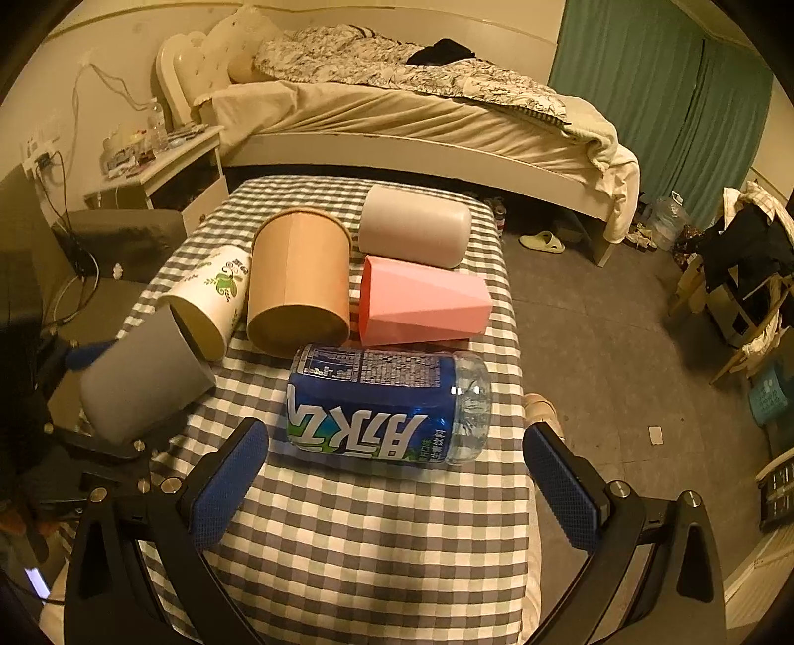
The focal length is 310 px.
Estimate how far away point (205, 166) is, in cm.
94.5
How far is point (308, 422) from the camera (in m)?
0.148
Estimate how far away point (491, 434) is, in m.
0.208
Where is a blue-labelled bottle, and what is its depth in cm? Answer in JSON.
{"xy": [387, 407], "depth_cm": 14.8}
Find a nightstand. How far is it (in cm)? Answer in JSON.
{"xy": [164, 169], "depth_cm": 64.9}
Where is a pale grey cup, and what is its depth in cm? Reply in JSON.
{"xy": [412, 226], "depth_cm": 26.5}
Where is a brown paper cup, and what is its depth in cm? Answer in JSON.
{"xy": [298, 283], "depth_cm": 18.2}
